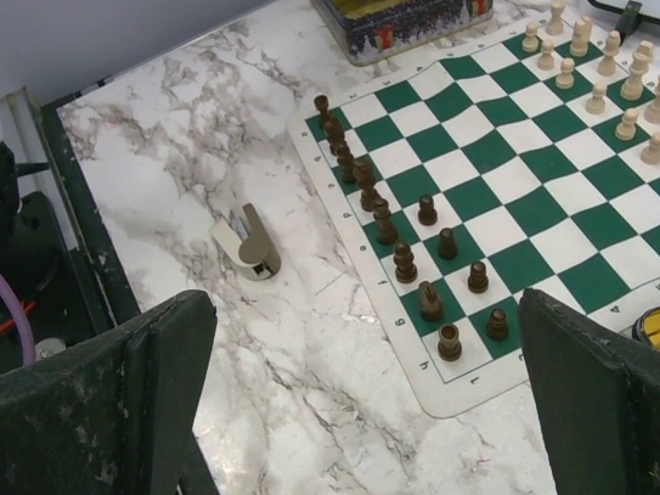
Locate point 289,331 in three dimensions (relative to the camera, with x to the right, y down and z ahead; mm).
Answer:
(-29, 62, 401)

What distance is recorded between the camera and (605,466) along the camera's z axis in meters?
0.088

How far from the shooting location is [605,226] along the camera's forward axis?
1.268 feet

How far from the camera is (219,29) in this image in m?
0.650

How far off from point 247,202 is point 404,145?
151 millimetres

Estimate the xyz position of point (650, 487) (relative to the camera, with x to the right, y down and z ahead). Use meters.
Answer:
(0.047, 0.035, 0.073)

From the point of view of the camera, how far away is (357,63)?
54.8cm

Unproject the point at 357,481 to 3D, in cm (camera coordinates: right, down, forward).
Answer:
(1.8, 14.6, 33.3)

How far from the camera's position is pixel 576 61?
491 mm

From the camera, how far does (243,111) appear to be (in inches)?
21.73

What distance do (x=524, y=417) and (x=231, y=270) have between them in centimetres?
25.1

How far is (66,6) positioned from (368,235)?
0.457 m

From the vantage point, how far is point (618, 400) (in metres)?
0.082

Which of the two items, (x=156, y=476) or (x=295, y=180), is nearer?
(x=156, y=476)

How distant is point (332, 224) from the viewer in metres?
0.447

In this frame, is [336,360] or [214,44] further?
[214,44]

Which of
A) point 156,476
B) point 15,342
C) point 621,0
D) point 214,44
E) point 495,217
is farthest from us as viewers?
point 214,44

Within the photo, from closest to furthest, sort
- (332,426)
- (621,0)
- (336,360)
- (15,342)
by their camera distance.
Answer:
1. (332,426)
2. (336,360)
3. (15,342)
4. (621,0)

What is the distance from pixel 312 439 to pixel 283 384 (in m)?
0.045

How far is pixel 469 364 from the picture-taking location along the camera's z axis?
354 millimetres

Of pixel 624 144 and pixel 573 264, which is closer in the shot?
pixel 573 264

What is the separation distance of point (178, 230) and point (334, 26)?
271 mm

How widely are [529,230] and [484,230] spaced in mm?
35
